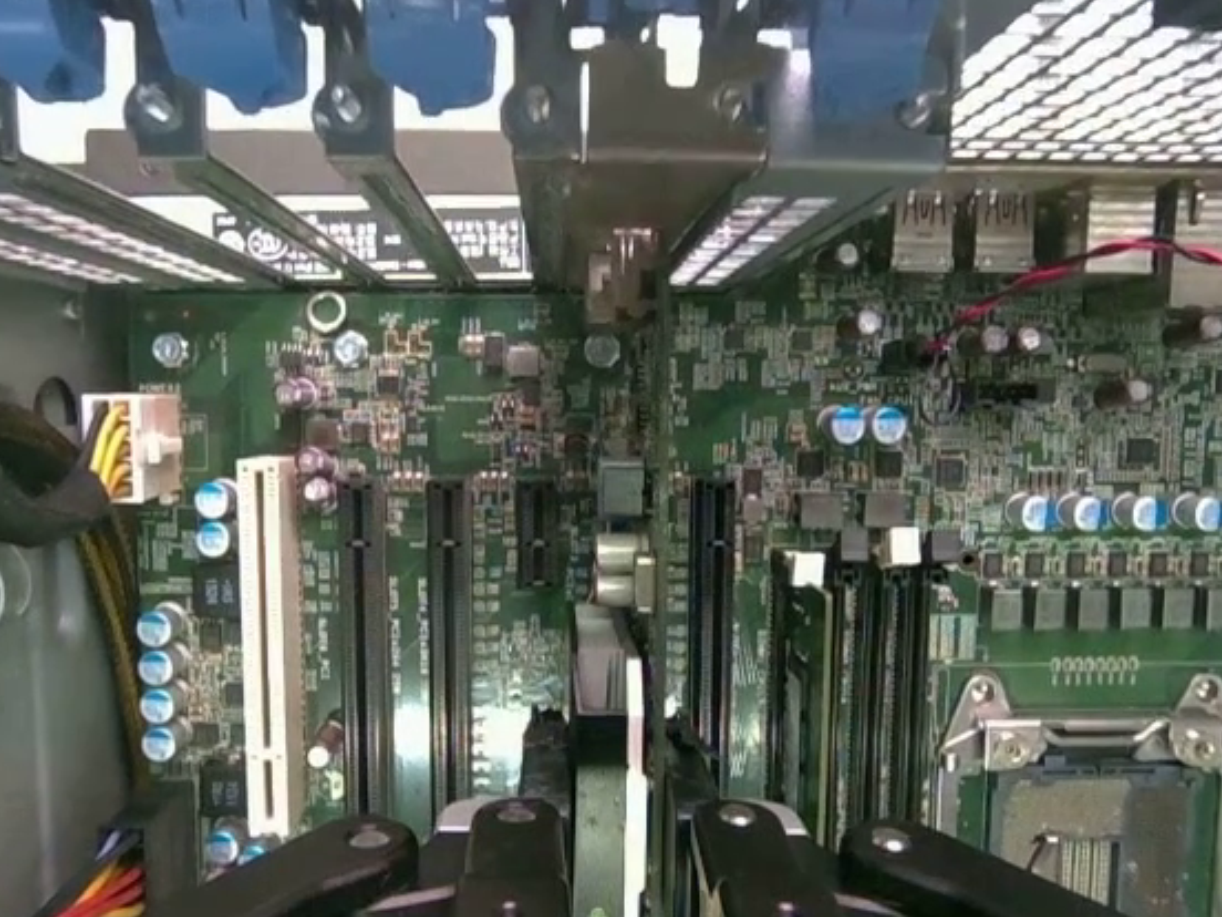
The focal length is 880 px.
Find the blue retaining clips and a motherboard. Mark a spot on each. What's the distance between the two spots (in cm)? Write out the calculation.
Blue retaining clips: at (220, 23), depth: about 7.9 cm
Motherboard: at (463, 399), depth: about 20.4 cm
Gap across the image: about 2.5 cm
Depth gap = 20.4 - 7.9 = 12.5 cm
Straight-line distance = sqrt(gap across the image^2 + depth gap^2) = sqrt(2.5^2 + 12.5^2) = 12.7 cm
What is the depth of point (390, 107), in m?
0.093
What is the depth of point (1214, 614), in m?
0.206
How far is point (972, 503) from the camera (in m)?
0.208
